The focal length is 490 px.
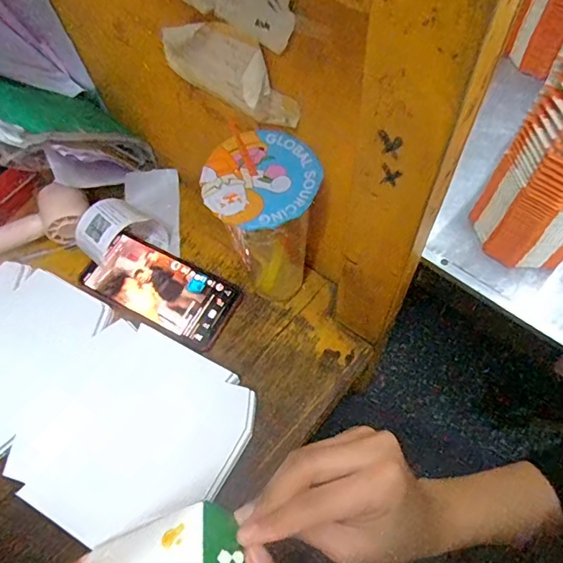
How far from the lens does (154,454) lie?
442 mm

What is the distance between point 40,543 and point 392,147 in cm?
43.4

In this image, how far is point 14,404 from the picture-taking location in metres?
0.472

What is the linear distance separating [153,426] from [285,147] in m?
0.278

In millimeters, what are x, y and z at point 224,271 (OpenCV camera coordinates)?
(-62, -11, 538)

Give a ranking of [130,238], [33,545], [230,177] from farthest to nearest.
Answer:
[130,238] > [33,545] > [230,177]

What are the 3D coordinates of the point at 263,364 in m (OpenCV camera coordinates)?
(-0.018, 0.083, 0.490)

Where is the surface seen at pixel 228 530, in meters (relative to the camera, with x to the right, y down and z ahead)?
(-0.028, 0.132, 0.262)

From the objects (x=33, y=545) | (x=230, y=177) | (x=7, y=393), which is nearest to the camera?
(x=230, y=177)

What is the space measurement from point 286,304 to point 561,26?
1.603ft

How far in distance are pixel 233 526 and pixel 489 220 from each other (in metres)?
0.413

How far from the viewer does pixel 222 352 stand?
49.6cm

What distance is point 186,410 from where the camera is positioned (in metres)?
0.462

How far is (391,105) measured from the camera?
9.83 inches

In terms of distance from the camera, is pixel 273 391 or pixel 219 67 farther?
pixel 273 391

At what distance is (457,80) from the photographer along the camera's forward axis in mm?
217

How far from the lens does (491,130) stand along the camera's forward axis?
0.635 m

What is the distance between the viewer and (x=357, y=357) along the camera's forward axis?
0.491 meters

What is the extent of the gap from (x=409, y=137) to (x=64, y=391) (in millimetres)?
398

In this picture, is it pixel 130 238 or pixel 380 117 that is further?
pixel 130 238

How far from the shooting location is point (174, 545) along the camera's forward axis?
253 millimetres

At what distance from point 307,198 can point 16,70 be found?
0.413m

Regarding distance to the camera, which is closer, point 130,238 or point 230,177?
point 230,177
